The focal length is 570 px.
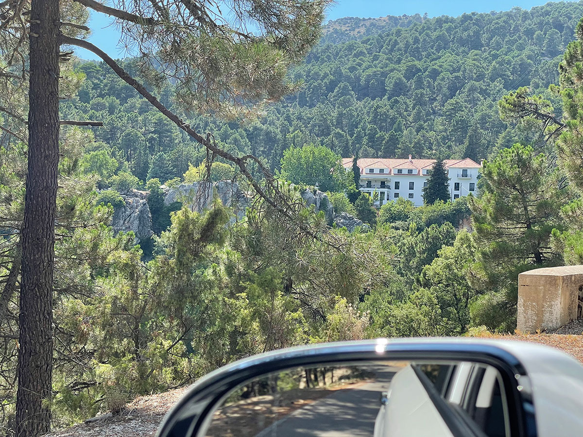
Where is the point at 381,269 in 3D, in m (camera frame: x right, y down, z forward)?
(1.22, 0.69, 7.69)

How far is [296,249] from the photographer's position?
24.3 ft

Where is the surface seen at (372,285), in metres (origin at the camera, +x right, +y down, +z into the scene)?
(1.11, 0.92, 7.83)

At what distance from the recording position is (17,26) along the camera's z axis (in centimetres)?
755

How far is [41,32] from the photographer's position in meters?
6.55

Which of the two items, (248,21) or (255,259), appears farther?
(255,259)

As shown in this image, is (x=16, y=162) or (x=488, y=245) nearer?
(x=16, y=162)

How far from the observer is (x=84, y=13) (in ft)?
29.0

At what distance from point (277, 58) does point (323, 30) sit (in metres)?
1.38

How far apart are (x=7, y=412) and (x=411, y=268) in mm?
38641

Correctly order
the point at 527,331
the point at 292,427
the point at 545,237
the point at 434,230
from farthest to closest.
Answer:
the point at 434,230 → the point at 545,237 → the point at 527,331 → the point at 292,427

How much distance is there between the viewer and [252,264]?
10016 mm

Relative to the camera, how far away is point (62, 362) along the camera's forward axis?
882cm

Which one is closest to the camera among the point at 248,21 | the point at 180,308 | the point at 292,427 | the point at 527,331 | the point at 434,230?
the point at 292,427

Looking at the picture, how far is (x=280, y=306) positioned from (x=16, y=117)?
4.95 meters

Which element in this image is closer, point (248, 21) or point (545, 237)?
point (248, 21)

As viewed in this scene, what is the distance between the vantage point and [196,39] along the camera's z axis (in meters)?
6.09

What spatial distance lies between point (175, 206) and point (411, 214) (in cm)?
3271

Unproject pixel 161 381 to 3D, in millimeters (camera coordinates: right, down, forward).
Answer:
(-1939, 2439, 8484)

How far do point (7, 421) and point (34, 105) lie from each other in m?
5.03

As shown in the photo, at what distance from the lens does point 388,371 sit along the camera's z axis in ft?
3.38

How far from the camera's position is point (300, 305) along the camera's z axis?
413 inches

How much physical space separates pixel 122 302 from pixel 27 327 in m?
2.86
